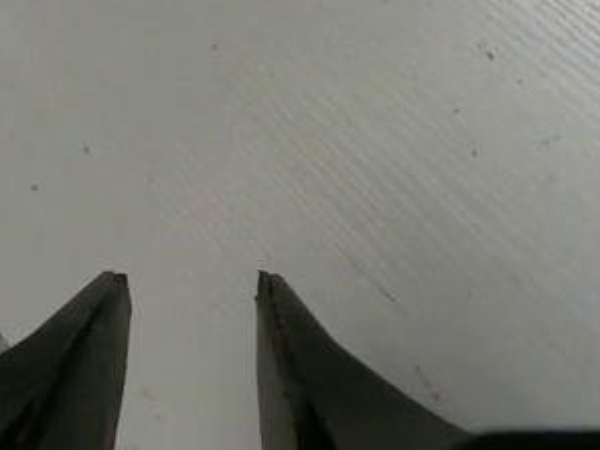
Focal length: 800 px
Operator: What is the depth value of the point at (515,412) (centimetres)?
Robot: 30.0 centimeters
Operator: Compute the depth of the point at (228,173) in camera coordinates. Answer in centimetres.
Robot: 33.2 centimeters
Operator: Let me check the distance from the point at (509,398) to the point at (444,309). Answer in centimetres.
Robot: 3.9 centimeters
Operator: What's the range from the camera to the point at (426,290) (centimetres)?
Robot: 30.8 centimeters
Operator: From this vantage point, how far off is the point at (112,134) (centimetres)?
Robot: 35.1 centimeters
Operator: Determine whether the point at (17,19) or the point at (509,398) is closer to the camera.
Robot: the point at (509,398)
